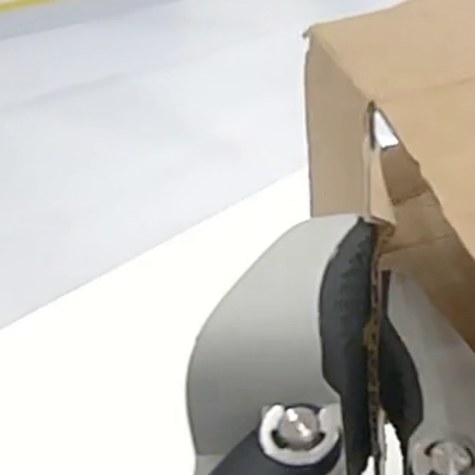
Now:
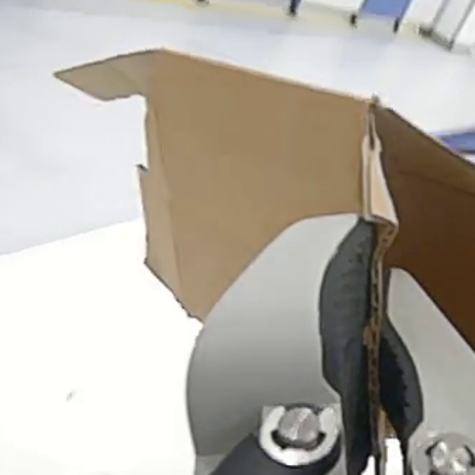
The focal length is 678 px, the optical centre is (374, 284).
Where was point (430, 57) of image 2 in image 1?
out of view
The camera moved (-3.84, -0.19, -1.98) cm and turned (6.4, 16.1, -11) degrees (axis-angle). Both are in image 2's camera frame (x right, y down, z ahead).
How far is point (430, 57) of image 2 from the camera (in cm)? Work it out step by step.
In image 1: out of view, so can't triangulate
Depth by eye ≈ 640.8 cm
